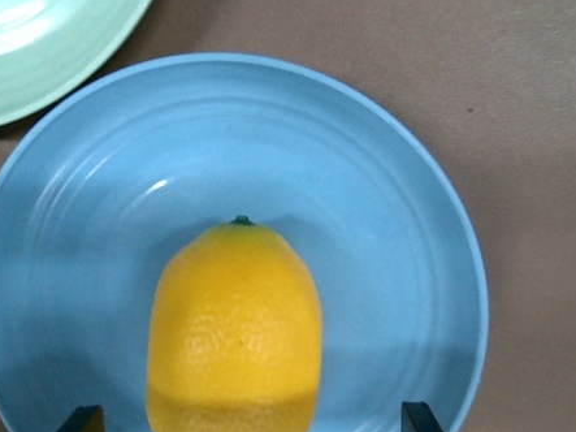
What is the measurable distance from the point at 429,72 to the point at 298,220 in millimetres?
76

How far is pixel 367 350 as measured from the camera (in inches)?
7.88

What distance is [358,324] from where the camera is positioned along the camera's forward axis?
0.653 ft

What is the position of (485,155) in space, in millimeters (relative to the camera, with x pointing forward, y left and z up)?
(197, -77, 24)

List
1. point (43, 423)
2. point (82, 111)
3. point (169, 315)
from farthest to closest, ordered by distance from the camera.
point (43, 423) → point (82, 111) → point (169, 315)

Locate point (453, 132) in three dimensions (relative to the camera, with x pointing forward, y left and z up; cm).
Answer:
(19.6, -6.4, 3.3)

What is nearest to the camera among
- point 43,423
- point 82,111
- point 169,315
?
point 169,315

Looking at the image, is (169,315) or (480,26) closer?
(169,315)

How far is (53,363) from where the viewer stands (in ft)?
0.675

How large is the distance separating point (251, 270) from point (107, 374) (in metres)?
0.099

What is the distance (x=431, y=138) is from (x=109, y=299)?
14.5 centimetres

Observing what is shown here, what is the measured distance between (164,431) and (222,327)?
0.128 ft

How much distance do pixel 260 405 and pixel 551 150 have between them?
0.477ft

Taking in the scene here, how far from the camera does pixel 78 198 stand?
19.5 centimetres

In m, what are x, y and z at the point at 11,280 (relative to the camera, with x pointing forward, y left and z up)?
(0.196, 0.109, -0.025)

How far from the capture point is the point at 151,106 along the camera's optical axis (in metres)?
0.182

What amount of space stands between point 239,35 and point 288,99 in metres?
0.037

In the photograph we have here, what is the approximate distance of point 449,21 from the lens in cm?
19.0

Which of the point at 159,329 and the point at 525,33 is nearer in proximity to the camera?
the point at 159,329

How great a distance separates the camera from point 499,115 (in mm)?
194

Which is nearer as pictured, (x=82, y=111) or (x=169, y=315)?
(x=169, y=315)

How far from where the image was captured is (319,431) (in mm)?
207

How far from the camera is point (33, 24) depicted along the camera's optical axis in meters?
0.189
